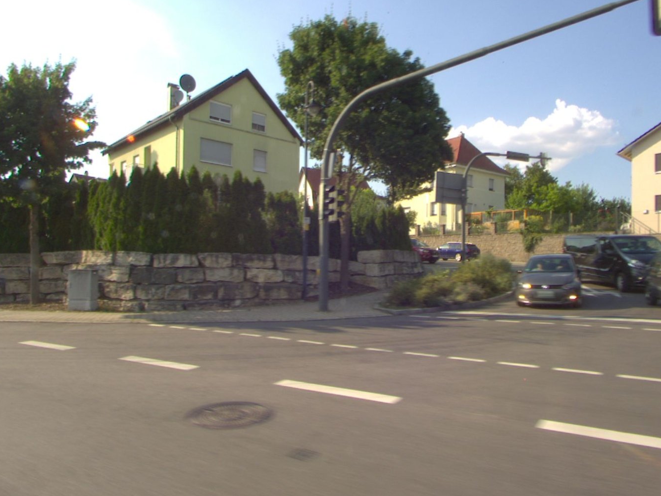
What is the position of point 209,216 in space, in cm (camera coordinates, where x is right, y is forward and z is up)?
(-378, 1516, 95)

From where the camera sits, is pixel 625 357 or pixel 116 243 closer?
pixel 625 357

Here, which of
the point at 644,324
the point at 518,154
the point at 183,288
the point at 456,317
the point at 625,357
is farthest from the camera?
the point at 518,154

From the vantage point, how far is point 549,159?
27023 millimetres

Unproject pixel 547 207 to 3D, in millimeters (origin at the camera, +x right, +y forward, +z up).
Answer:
(20434, 45988, 3631)

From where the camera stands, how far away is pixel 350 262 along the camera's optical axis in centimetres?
1952

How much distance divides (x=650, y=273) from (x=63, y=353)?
14.3 meters

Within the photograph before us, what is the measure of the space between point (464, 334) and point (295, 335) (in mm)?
3290

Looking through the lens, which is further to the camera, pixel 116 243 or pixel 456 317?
pixel 116 243

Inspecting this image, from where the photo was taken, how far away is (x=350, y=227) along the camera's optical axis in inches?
817

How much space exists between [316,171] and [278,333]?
222 feet

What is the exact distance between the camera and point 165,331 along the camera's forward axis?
10.1m

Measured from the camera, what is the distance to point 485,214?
167 feet

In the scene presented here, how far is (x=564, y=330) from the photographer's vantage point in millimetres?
9663

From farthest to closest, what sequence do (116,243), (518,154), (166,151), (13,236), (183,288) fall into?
(166,151) → (518,154) → (13,236) → (116,243) → (183,288)

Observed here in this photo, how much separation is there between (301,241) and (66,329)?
8.17 metres

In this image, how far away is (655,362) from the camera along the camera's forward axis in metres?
6.90

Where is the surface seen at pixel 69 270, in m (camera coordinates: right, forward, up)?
(-9.03, 16.72, -0.74)

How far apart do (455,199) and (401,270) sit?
6.36 m

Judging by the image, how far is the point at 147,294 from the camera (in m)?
14.2

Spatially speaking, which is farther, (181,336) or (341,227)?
(341,227)

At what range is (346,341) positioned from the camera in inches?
353

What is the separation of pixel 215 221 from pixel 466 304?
26.3ft
